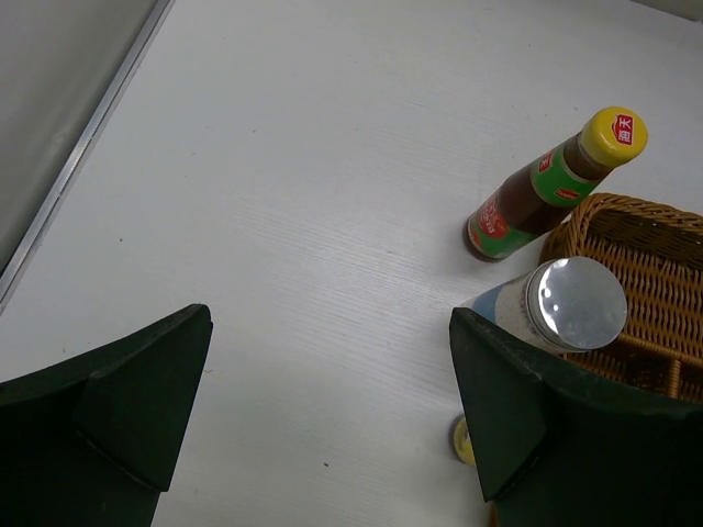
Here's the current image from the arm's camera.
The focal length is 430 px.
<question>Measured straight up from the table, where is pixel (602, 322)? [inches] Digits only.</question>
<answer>5.9</answer>
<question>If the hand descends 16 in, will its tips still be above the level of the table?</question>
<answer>no</answer>
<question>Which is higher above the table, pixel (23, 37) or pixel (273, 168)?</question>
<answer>pixel (23, 37)</answer>
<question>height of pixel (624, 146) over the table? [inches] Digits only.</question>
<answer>7.5</answer>
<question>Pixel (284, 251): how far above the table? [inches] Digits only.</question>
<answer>0.0</answer>
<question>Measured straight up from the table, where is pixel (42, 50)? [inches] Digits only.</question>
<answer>1.4</answer>
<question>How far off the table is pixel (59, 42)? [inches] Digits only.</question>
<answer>1.1</answer>
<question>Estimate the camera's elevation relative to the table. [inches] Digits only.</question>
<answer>15.4</answer>
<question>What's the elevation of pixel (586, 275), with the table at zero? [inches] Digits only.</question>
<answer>5.9</answer>
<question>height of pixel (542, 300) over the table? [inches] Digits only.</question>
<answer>5.8</answer>
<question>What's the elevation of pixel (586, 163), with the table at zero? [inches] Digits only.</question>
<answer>6.7</answer>
